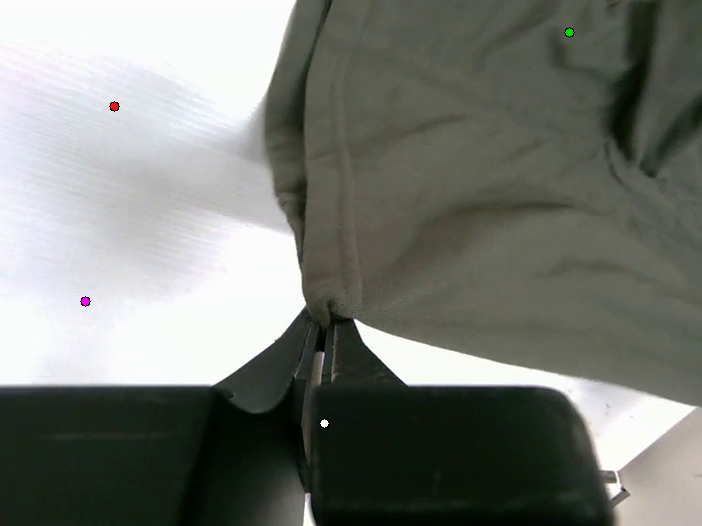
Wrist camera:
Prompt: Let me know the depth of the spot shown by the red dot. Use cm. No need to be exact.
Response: 21

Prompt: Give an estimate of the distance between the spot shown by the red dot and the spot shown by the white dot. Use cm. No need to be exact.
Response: 23

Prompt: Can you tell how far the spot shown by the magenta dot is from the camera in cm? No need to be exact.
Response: 26

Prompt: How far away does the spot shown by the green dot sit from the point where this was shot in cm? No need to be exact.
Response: 23

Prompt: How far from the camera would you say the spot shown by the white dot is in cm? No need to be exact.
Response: 3

